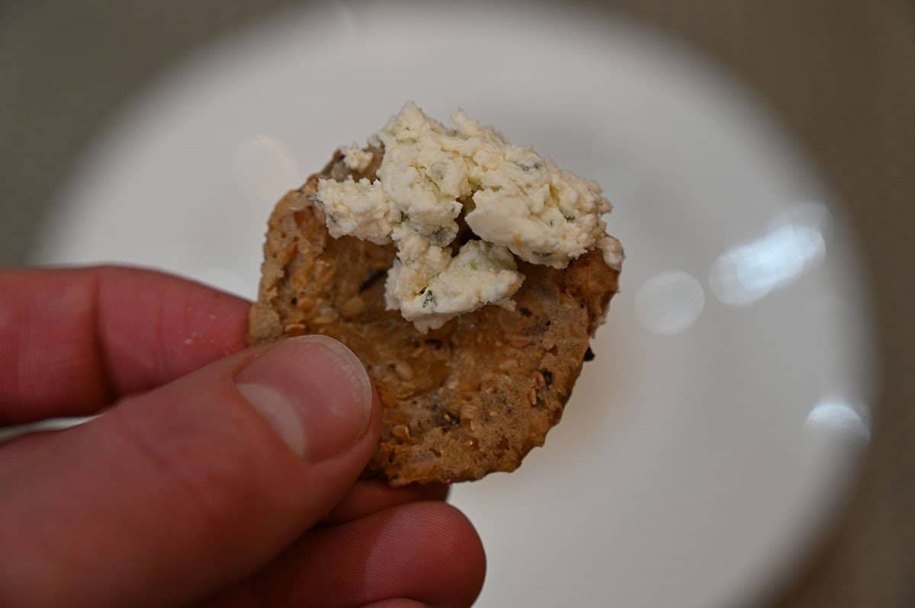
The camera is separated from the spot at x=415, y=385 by thirteen centimetres.
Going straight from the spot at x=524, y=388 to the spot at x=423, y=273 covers two centimetres.
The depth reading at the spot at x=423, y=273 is thirteen centimetres.
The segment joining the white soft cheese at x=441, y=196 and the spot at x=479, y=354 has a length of two centimetres.
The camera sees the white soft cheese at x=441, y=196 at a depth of twelve centimetres.
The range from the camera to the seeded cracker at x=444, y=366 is fourteen centimetres.
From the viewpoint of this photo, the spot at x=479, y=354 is thirteen centimetres away.
